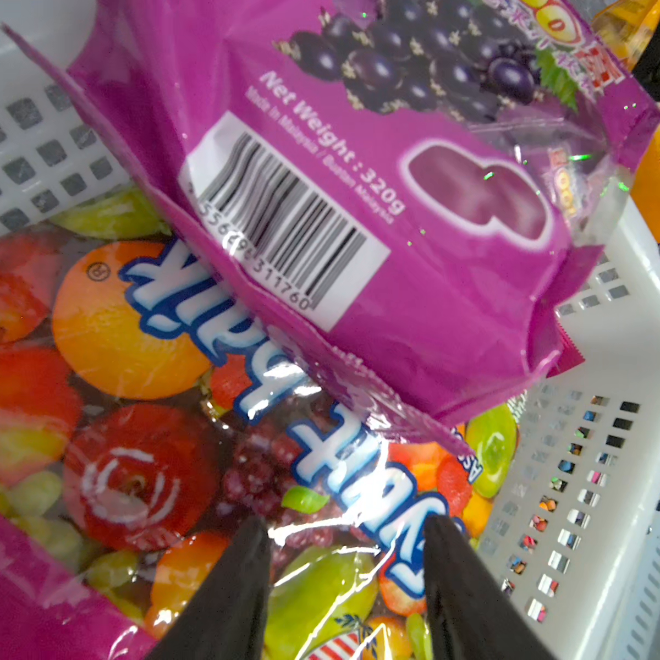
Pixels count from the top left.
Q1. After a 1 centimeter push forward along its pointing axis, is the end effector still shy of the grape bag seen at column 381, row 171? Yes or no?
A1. yes

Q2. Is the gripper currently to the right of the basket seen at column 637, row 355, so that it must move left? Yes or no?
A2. no

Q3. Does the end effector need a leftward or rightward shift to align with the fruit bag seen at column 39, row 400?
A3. left

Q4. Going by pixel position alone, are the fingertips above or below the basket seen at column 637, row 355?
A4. below

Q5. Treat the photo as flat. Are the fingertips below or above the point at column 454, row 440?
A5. below

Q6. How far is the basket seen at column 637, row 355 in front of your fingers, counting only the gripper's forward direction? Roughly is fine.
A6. 0.11 meters

